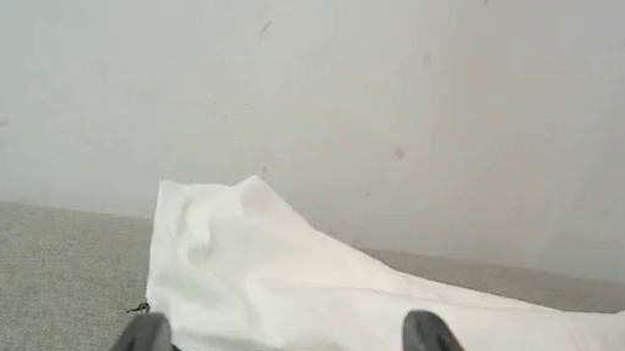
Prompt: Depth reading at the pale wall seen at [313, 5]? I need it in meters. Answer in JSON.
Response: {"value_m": 0.501}

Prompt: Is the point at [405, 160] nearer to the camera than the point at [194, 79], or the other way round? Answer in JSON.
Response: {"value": "point at [194, 79]"}

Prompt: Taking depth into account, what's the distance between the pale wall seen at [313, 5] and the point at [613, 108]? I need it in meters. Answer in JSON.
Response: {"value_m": 0.324}

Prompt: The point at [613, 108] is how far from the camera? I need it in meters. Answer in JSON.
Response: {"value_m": 0.606}

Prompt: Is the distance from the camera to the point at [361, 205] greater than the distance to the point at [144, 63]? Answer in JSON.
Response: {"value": true}

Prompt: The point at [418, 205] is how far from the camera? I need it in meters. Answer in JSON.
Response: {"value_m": 0.605}

